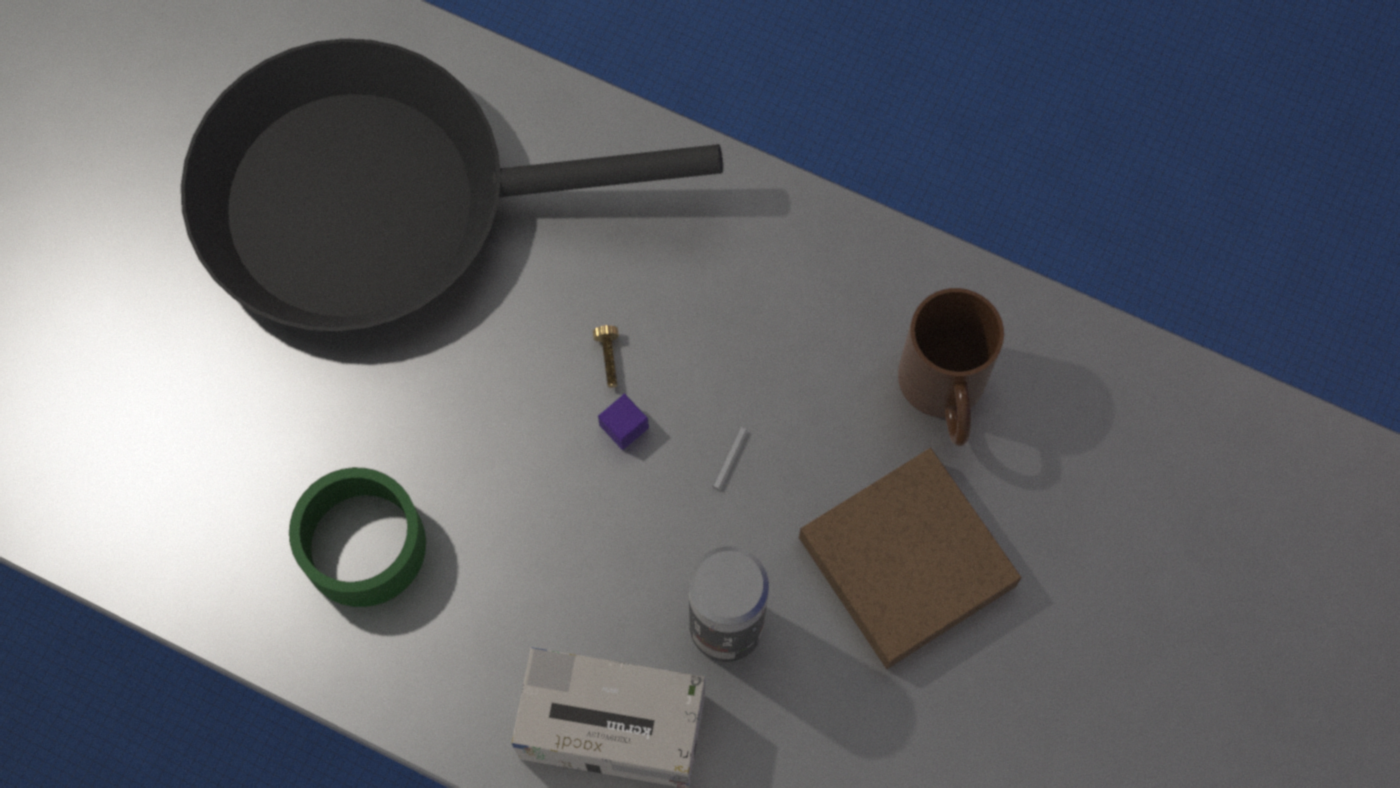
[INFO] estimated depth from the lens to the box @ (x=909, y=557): 4.8 ft
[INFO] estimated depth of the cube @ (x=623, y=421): 4.9 ft
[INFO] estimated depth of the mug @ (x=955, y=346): 5.1 ft
